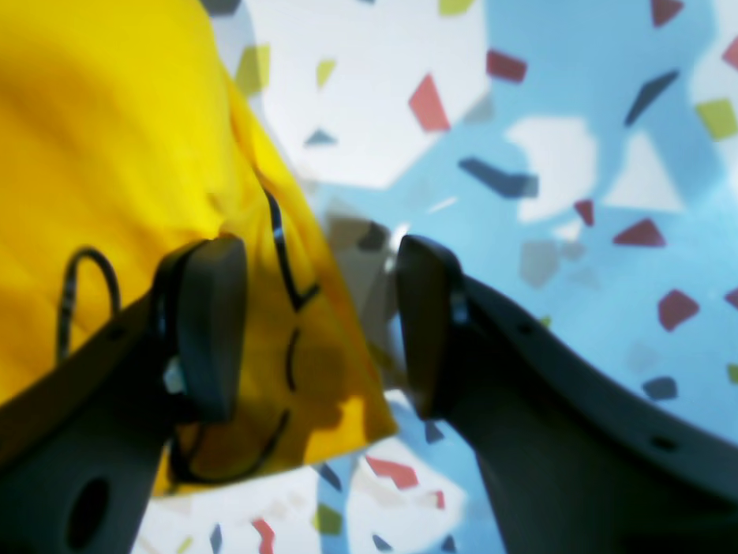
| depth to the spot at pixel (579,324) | 5 inches |
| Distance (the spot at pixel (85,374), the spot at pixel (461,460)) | 4 inches |
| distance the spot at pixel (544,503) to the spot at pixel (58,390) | 3 inches |
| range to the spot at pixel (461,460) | 5 inches |
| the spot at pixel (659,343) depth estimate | 4 inches |
